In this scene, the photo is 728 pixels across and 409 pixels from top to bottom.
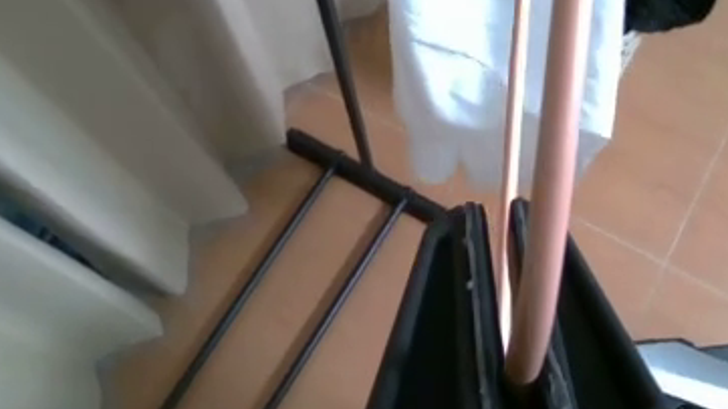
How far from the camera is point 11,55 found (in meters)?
0.793

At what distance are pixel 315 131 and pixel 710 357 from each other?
2.855 ft

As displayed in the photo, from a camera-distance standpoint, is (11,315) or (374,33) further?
(374,33)

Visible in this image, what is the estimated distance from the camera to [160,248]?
1.157 metres

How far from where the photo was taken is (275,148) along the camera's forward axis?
4.539 ft

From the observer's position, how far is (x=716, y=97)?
1.343m

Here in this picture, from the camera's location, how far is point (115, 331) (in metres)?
1.138

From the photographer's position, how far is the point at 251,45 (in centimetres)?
112.4

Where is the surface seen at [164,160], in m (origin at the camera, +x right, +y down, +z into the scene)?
(-0.314, -0.068, 1.101)

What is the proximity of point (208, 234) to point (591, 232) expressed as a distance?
0.761 meters

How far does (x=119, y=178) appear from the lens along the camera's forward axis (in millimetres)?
1031

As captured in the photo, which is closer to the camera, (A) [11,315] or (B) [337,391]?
(A) [11,315]

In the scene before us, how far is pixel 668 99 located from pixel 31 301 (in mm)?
1233

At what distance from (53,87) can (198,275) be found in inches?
20.93

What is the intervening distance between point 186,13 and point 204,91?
17.7 cm

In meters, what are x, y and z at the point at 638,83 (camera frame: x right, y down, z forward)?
(0.596, -0.264, 1.386)

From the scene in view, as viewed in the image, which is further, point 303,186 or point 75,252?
point 303,186

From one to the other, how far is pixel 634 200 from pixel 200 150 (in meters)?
0.833

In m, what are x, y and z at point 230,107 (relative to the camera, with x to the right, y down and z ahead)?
(-0.228, -0.167, 1.203)

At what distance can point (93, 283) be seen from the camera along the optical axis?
101.0 cm

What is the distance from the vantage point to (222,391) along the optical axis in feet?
3.976
